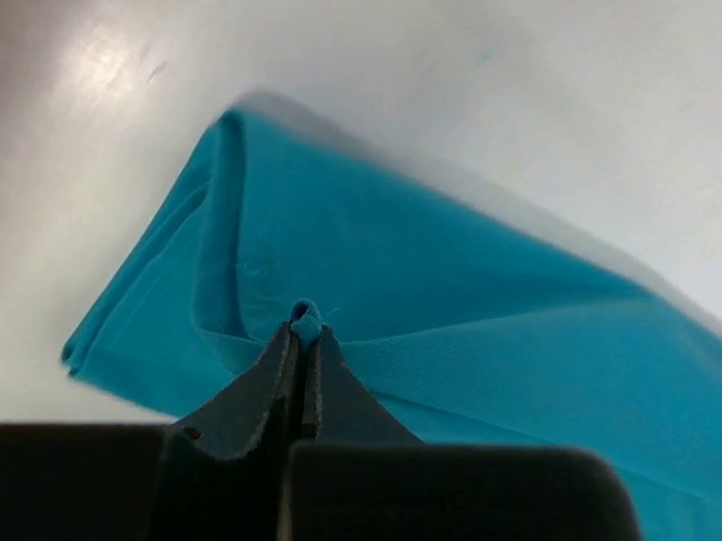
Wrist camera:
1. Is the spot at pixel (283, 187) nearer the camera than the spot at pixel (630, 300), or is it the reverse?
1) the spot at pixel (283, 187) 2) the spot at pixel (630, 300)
1
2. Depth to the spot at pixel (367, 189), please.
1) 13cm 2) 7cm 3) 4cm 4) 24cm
4
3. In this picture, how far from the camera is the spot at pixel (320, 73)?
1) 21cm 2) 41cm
1
